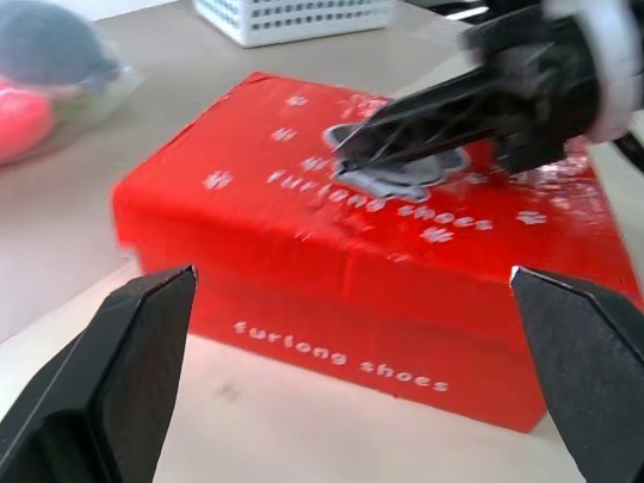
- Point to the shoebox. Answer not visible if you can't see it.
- [389, 295]
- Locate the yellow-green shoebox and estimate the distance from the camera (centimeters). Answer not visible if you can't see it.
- not visible
